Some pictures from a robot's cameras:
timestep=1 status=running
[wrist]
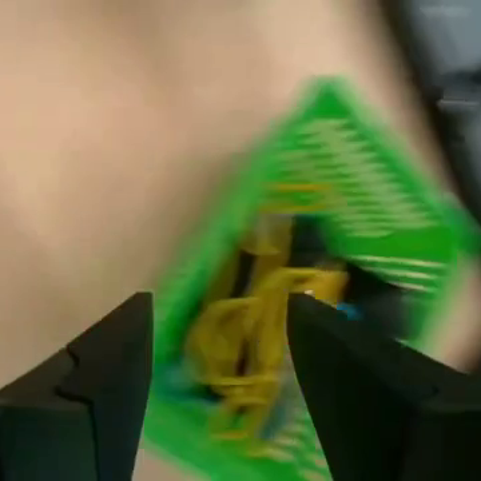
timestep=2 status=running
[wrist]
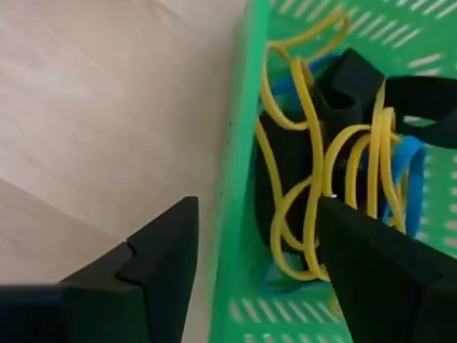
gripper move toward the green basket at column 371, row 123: right 4.5cm / up 1.9cm / forward 3.6cm
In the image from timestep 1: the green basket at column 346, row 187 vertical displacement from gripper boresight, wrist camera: up 0.5cm
